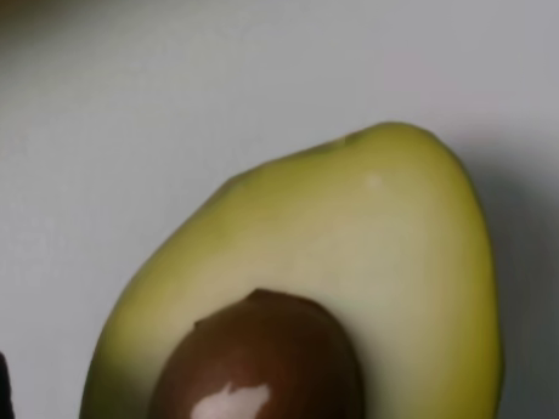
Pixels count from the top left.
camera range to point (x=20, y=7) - 0.155 meters
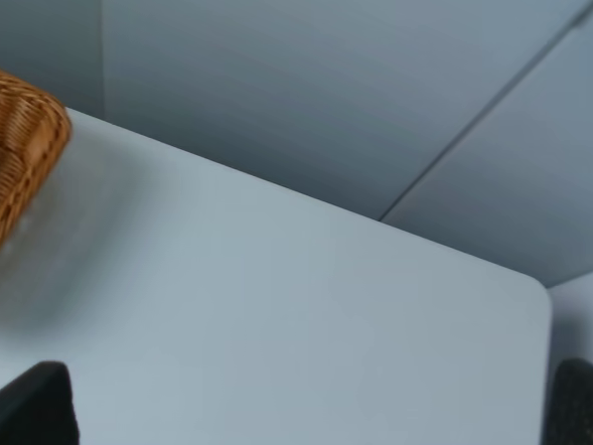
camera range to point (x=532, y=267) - 0.749 meters
